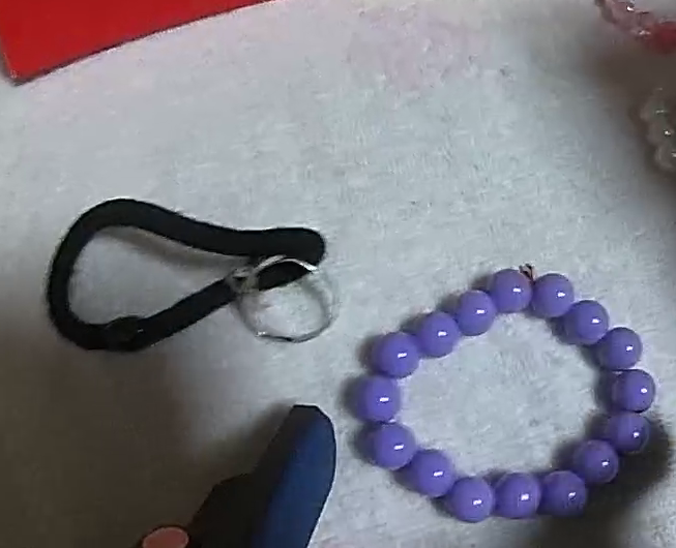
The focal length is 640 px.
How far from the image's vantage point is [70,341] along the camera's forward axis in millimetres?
137

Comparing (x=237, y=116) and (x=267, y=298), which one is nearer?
(x=267, y=298)

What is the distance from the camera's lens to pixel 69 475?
4.88 inches

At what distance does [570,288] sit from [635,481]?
0.044 meters

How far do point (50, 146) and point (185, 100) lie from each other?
0.137 ft

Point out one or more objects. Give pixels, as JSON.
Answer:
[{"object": "black hair tie", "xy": [178, 281]}, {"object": "small clear ring", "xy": [289, 312]}, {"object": "purple bead bracelet", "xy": [509, 395]}]

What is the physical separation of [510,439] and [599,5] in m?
0.143

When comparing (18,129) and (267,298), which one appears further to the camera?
(18,129)

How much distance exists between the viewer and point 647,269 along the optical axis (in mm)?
136

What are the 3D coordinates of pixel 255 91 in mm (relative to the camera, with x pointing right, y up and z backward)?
(-24, 48, -168)

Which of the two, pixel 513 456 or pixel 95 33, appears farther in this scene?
pixel 95 33

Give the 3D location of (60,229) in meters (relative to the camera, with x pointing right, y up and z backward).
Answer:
(-0.072, 0.010, -0.152)

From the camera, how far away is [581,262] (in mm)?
138

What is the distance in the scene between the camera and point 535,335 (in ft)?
0.430

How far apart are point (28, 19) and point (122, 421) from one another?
116mm

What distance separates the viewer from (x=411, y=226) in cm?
14.5

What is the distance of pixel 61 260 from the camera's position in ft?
0.475

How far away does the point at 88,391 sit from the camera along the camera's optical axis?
0.434 ft
